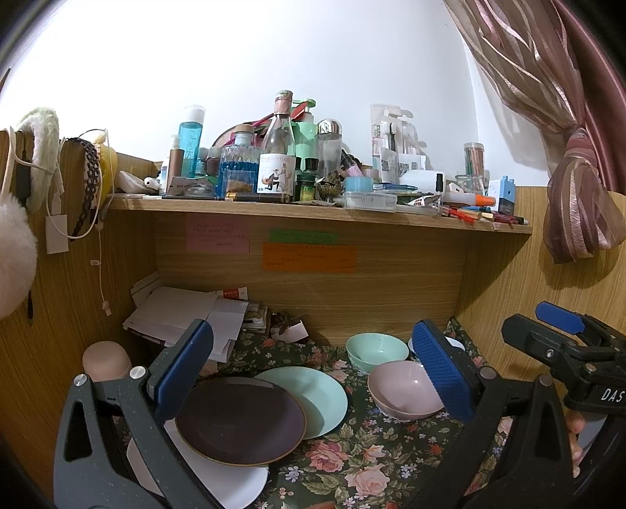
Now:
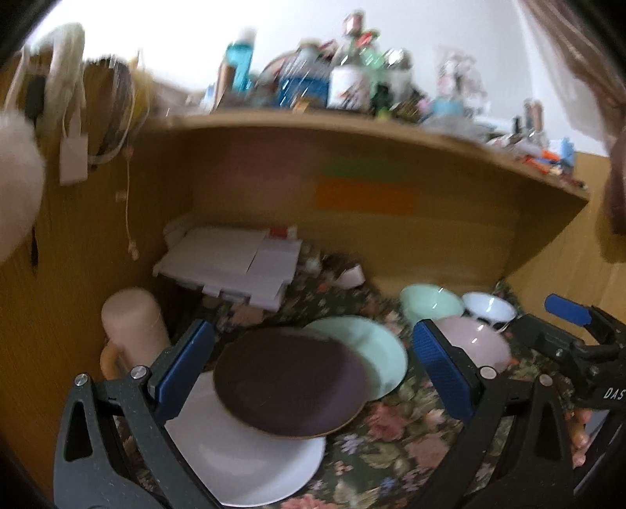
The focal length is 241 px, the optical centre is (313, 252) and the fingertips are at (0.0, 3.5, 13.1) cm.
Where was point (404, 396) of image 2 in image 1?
[345, 434]
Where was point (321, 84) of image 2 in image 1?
[252, 168]
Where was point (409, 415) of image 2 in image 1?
[349, 450]
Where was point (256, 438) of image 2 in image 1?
[209, 466]
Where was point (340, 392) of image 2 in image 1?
[283, 431]
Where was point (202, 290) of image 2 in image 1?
[164, 344]
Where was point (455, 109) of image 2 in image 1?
[368, 183]
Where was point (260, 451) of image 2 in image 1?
[212, 477]
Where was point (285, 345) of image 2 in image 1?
[236, 391]
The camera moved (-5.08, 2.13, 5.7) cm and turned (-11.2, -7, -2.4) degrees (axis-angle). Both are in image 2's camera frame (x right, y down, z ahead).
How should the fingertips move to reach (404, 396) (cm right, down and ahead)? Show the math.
Match in image 1: (345, 434)
Lens distortion: too large to triangulate
Depth by eye ≈ 27.8 cm
Right of the camera ≈ 12.9 cm
Down from the camera ≈ 20.2 cm
Offset = (right, down, depth) - fingertips = (12.9, 20.2, 27.8) - (0.0, 3.5, 13.1) = (12.9, 16.7, 14.7) cm
Between the fingers? no
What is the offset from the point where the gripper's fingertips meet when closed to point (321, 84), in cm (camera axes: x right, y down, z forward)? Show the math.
Match in image 1: (252, 168)
Lens distortion: too large to triangulate
Depth by eye ≈ 23.0 cm
Right of the camera ≈ 0.9 cm
Down from the camera ≈ -19.5 cm
Offset = (right, down, depth) - fingertips = (0.9, -19.5, 23.0) - (0.0, 3.5, 13.1) = (0.9, -23.0, 9.9) cm
Between the fingers? no
